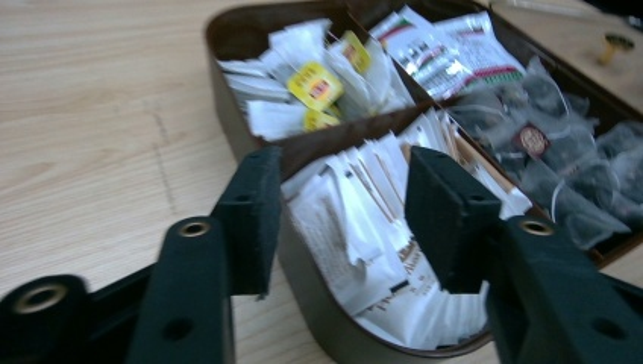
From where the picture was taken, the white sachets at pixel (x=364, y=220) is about 17.0 cm away.
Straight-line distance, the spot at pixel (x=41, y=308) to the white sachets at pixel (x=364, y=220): 13.5 cm.
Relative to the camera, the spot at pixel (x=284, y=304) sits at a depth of 17.6 cm.
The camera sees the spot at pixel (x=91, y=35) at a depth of 29.8 cm.
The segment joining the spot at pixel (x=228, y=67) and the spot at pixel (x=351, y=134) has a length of 9.6 cm.
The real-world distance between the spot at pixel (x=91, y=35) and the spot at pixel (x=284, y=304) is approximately 30.1 cm.
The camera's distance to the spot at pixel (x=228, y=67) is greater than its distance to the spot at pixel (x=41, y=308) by 16.6 cm.
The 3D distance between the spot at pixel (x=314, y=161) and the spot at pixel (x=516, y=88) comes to 15.7 cm.
